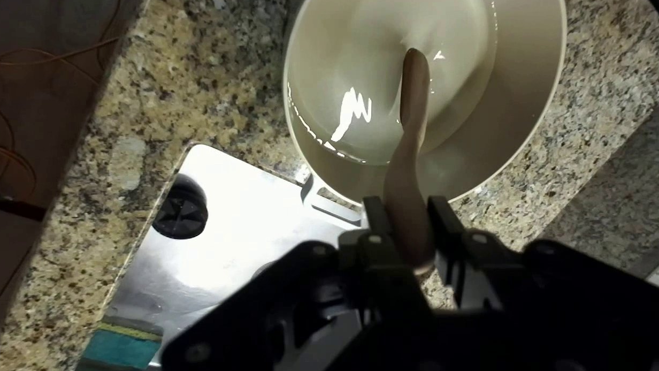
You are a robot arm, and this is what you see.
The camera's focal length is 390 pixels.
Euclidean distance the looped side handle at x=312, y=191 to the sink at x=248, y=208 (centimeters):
32.2
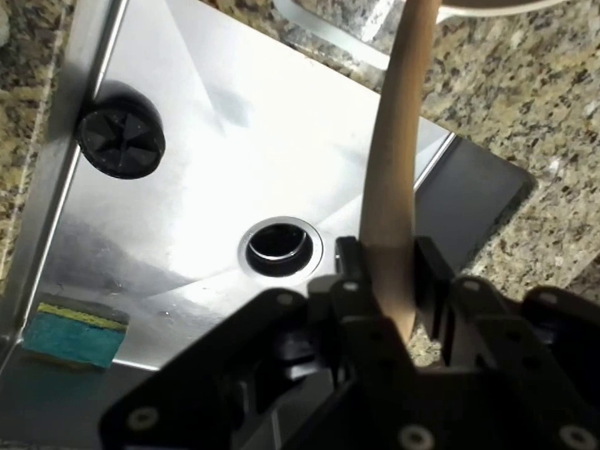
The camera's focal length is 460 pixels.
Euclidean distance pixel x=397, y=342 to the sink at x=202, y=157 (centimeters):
45.6
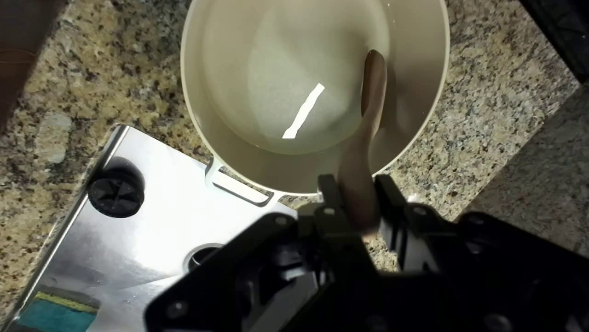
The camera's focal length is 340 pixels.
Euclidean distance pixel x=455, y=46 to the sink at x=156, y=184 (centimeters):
51.4
